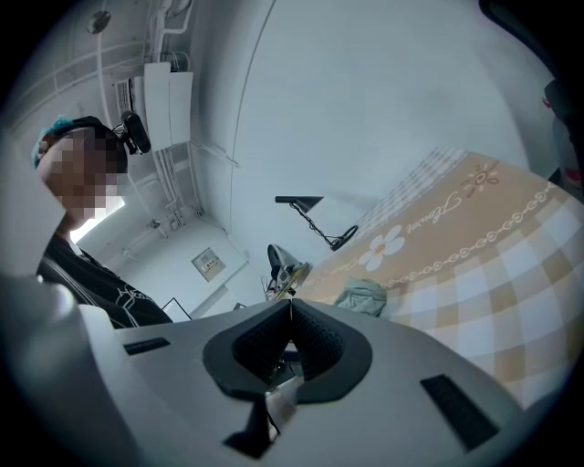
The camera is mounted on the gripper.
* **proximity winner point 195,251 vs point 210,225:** Point 195,251.
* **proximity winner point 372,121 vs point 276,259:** Point 372,121.
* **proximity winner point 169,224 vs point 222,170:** Point 222,170.
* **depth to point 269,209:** 143 cm.
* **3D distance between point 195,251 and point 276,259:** 165 cm.
